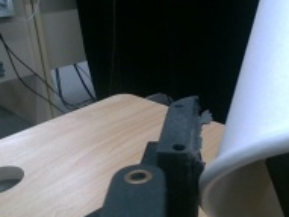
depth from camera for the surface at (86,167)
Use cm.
approx. 38.1 centimeters
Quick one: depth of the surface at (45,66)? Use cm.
approx. 159.0 centimeters
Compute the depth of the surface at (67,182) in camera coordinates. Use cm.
approx. 35.9 centimeters
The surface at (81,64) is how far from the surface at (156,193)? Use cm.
approx. 174.7 centimeters
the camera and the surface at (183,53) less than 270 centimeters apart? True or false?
true
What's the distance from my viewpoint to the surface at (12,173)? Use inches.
approx. 15.1 inches
